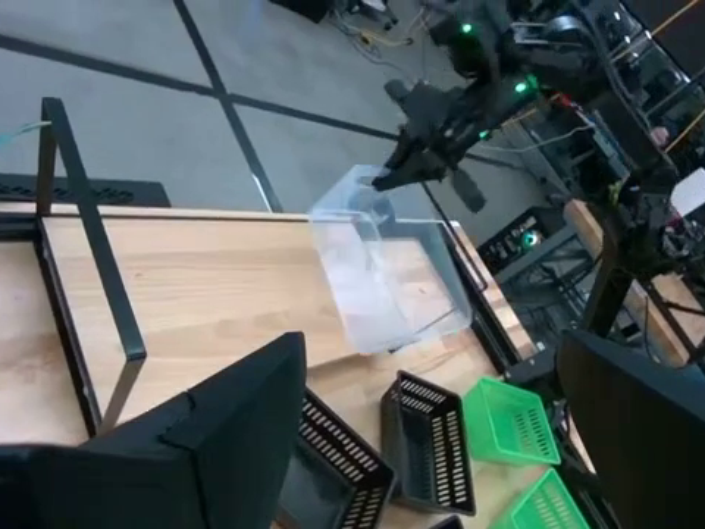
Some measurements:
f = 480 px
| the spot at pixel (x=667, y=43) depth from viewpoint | 151 in |
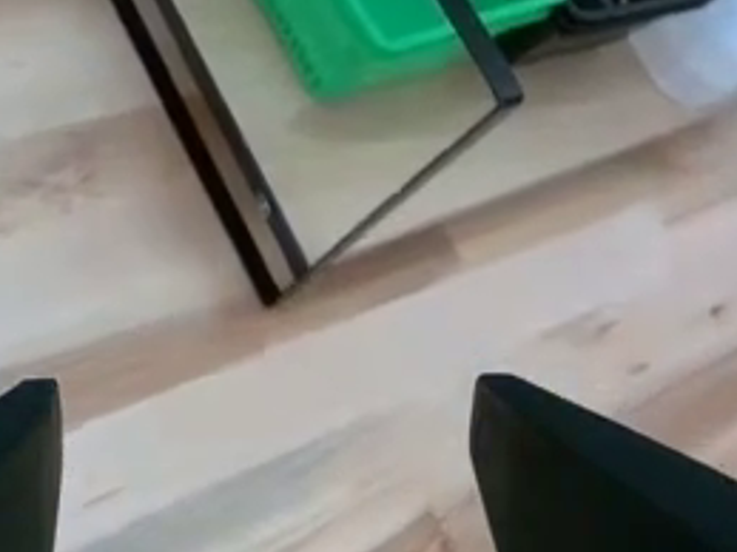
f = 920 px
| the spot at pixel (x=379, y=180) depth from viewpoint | 17 in |
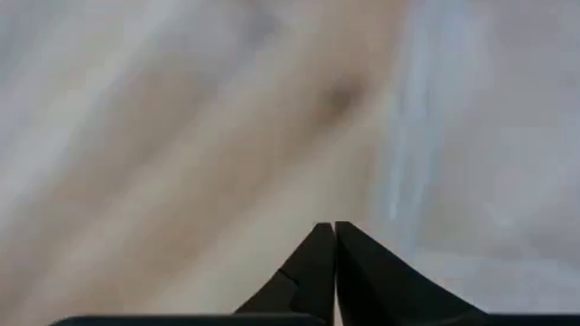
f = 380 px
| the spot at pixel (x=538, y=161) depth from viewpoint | 6 in |
